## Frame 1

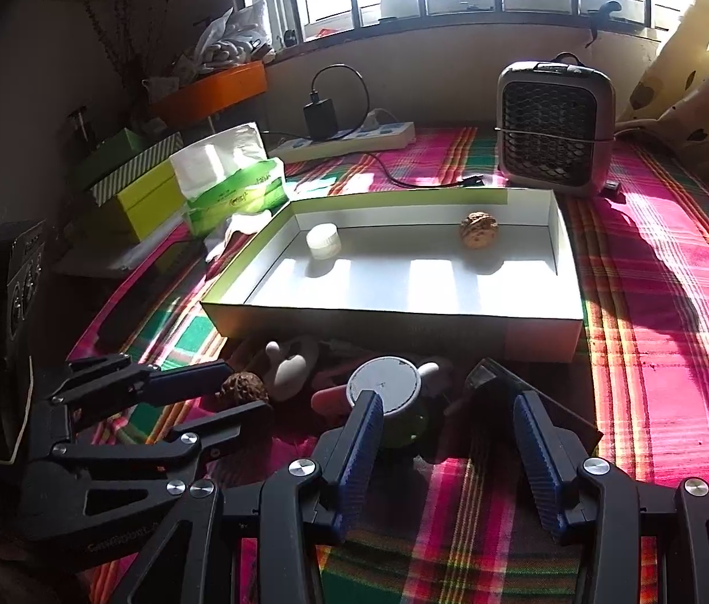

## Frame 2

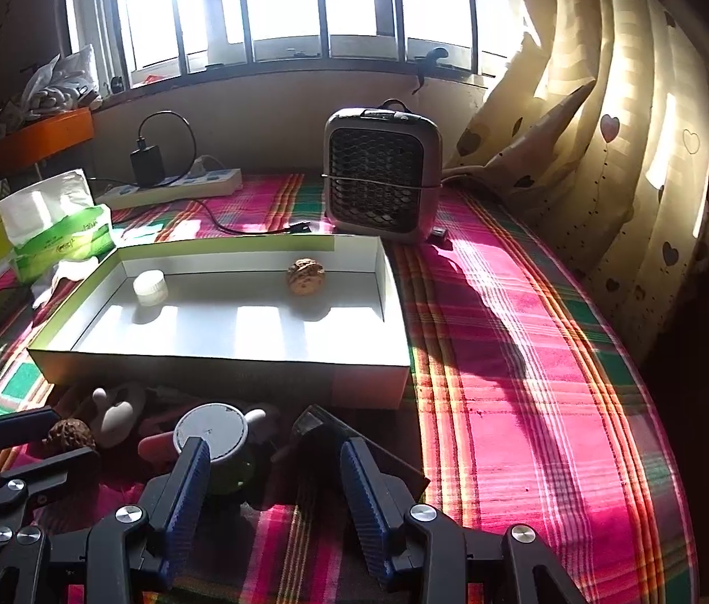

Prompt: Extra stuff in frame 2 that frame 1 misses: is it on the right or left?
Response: right

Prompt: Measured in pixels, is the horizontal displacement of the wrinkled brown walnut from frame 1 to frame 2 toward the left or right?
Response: left

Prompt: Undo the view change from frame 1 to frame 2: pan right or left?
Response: left

